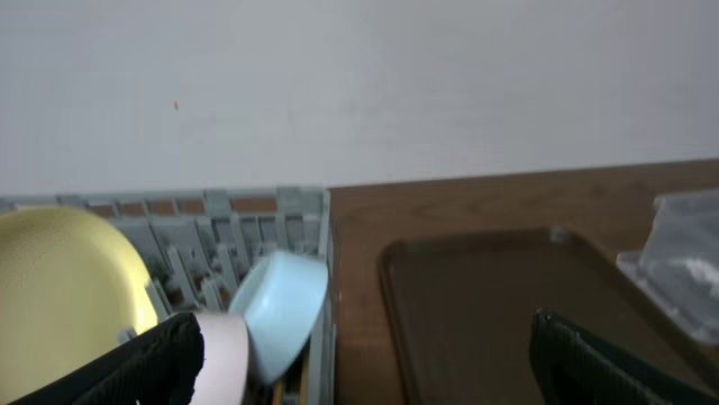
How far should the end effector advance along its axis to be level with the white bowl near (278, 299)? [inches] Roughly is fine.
6 in ahead.
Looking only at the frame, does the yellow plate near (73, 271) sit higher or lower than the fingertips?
The yellow plate near (73, 271) is higher in the frame.
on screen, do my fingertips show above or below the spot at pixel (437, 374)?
The fingertips appear above the spot at pixel (437, 374) in the shot.
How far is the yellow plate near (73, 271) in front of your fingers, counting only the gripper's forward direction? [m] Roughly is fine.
Close to 0.20 m.
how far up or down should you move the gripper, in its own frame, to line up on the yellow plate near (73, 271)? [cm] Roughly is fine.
You'd move 13 cm down.
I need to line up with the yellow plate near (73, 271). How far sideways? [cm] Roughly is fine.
Something like 26 cm left.
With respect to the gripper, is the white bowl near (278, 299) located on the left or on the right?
That's left.
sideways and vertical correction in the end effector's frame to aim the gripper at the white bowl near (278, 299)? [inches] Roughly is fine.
It's 3 in left and 5 in down.
